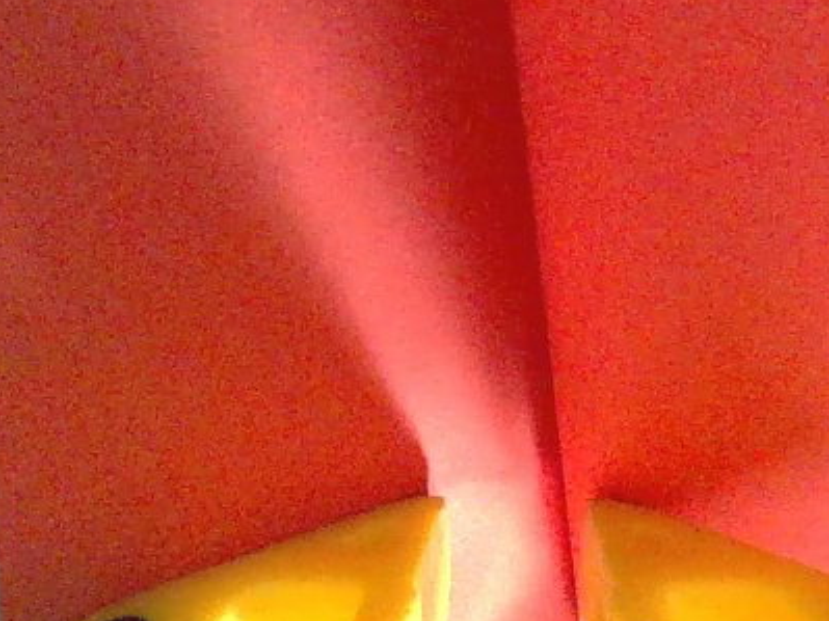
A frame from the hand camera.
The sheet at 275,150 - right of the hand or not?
no
